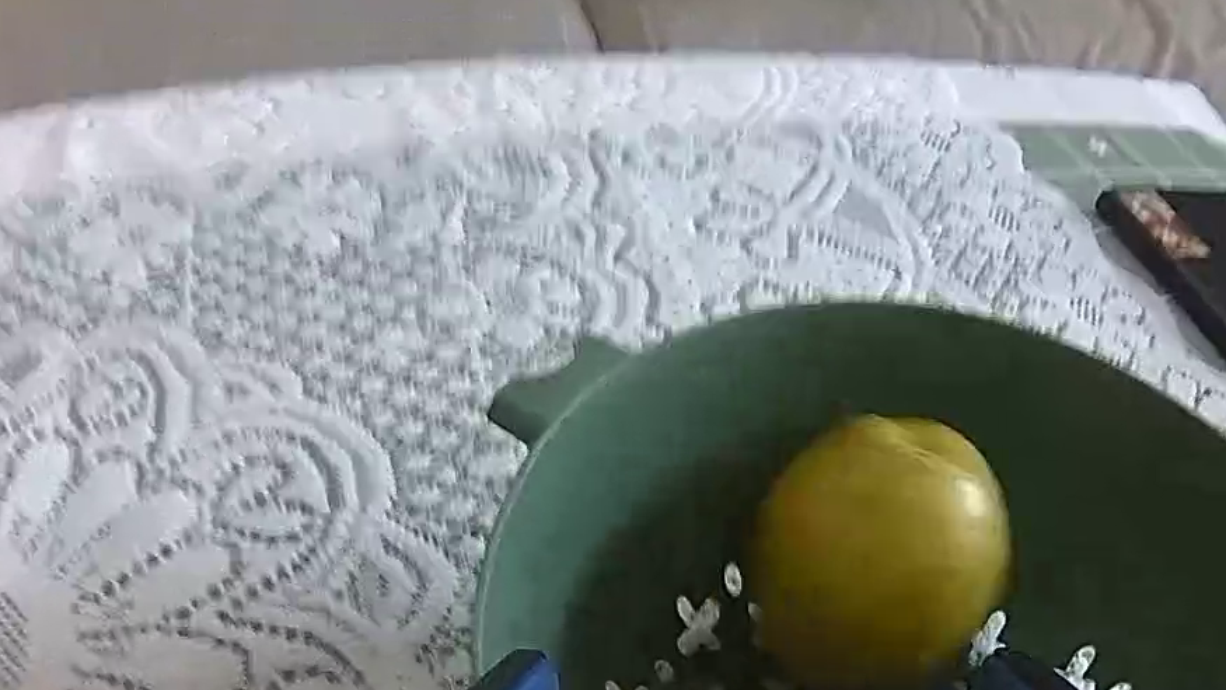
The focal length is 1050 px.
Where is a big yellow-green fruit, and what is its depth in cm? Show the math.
Location: (883, 537)
Edges: (747, 555), (1010, 555)
Size in the image = 1010 - 747 = 263 px
Physical size ≈ 6.1 cm
Distance = focal length × physical size / size in the image = 1050 × 6.1 / 263 = 24.4 cm
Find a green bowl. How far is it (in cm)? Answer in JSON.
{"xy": [1163, 563], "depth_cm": 25.9}
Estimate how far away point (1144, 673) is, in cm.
26.6
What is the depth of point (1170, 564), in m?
0.26
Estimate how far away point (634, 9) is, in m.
0.58
